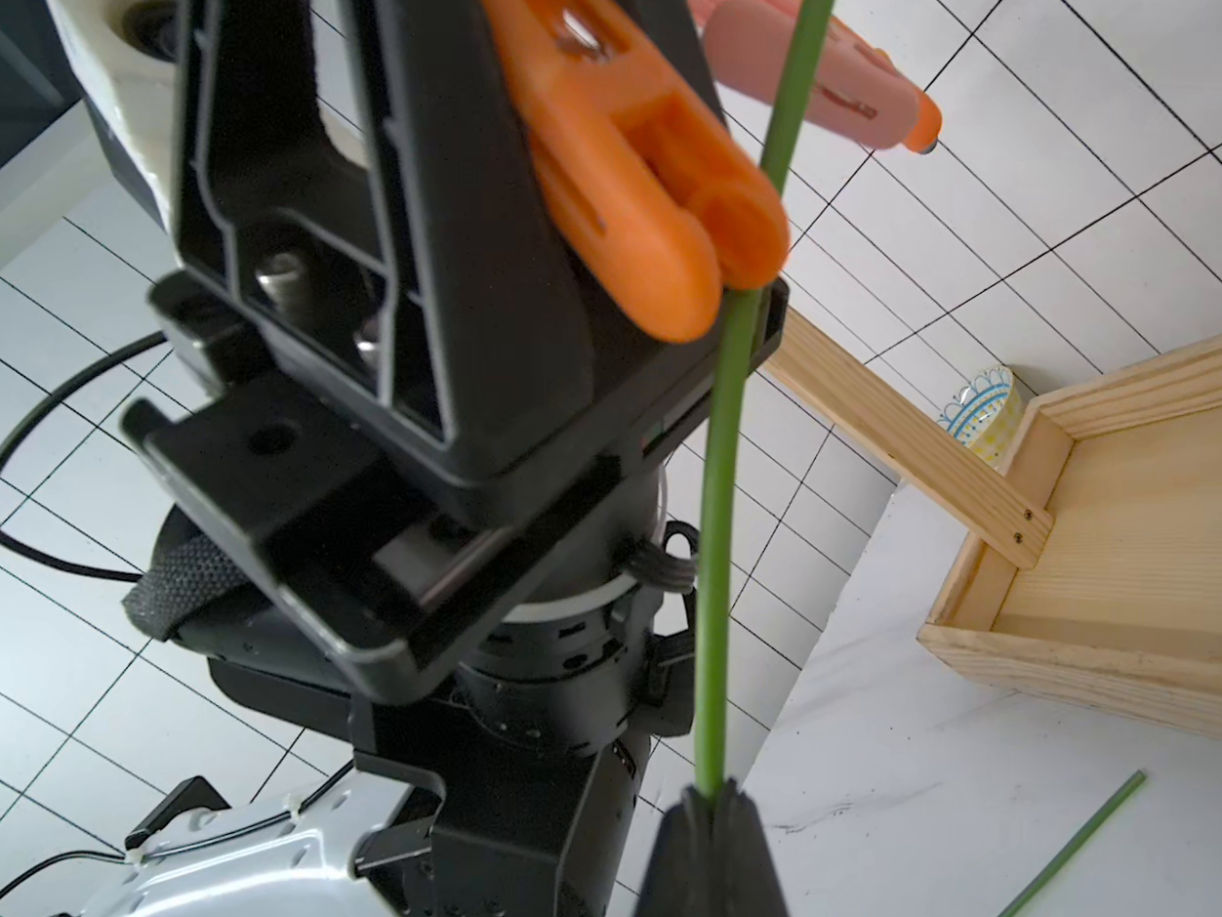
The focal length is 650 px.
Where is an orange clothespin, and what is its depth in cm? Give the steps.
Location: (667, 211)
Endpoints: (530, 144), (651, 44)
Size in the image = √((651 - 530)² + (144 - 44)²) = 157 px
Real size ≈ 1.8 cm
Depth = focal length × real size / size in the image = 650 × 1.8 / 157 = 7.5 cm
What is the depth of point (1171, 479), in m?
0.46
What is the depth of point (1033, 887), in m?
0.38
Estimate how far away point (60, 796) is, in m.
0.60
